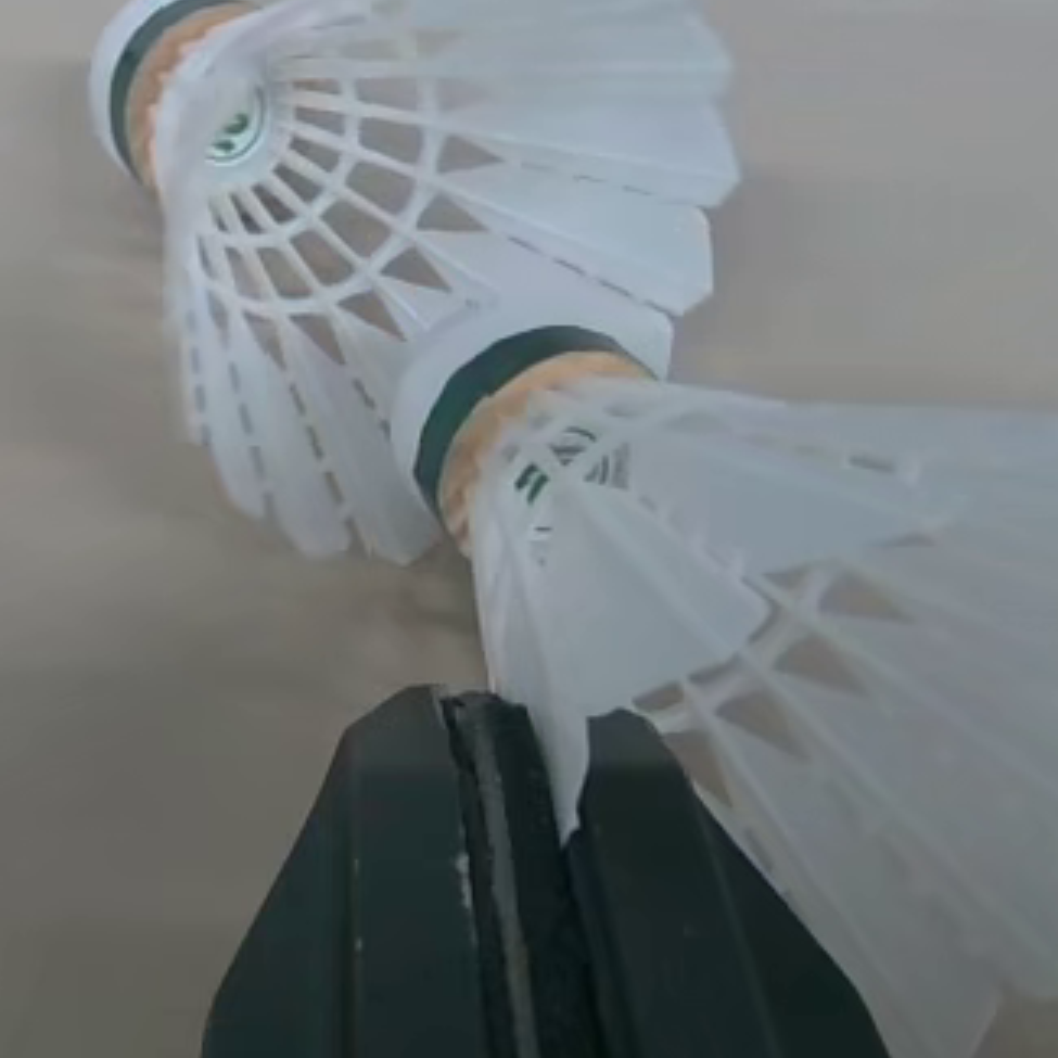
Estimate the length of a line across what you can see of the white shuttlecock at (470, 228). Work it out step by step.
Actual span ≈ 7.0 cm
Edges: (167, 300), (735, 166)
Apparent span = √((735 - 167)² + (300 - 166)²) = 584 px
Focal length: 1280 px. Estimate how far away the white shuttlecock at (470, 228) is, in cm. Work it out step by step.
Distance from the camera = focal length × actual span / apparent span = 1280 × 7.0 / 584 = 15.3 cm
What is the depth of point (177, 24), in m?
0.158
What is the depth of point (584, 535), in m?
0.104
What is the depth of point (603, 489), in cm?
10.8
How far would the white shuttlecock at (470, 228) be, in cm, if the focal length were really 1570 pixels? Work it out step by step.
Distance from the camera = focal length × actual span / apparent span = 1570 × 7.0 / 584 = 18.8 cm
